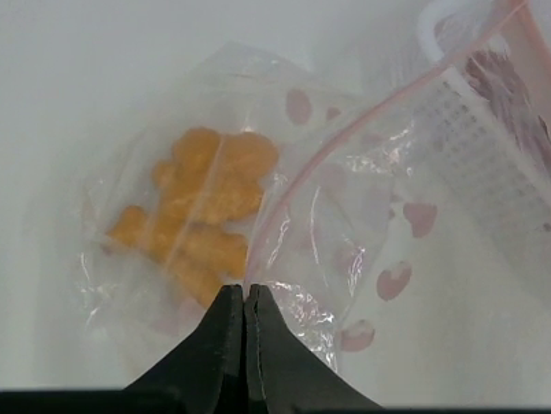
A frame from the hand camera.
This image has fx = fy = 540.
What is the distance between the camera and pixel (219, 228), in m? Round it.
0.37 meters
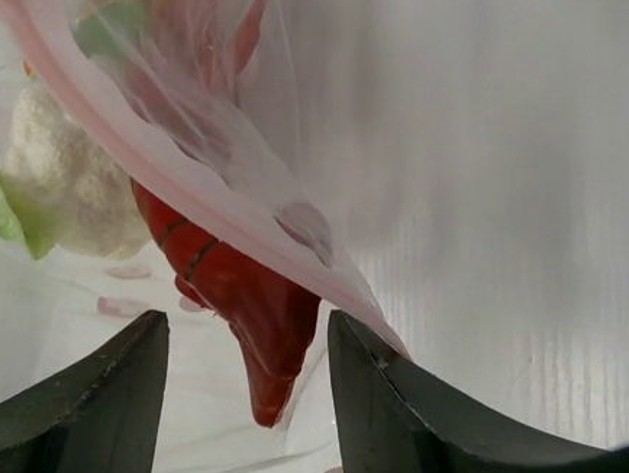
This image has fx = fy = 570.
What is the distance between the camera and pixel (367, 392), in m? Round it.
0.10 meters
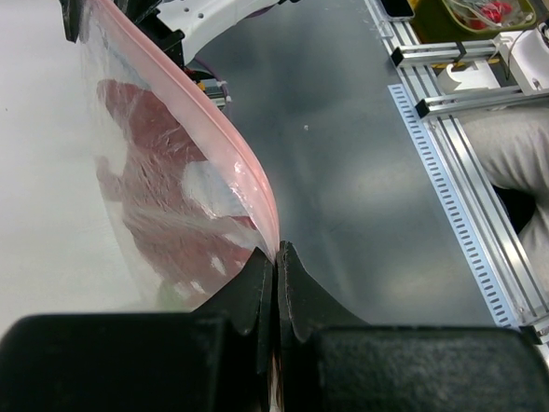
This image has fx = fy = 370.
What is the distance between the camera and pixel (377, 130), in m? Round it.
0.66 meters
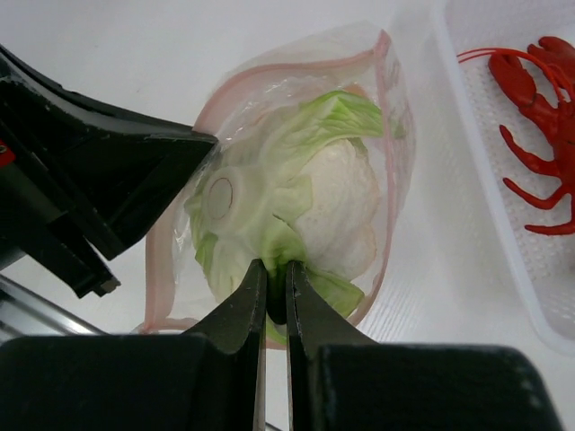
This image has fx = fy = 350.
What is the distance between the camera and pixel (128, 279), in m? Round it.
0.41 meters
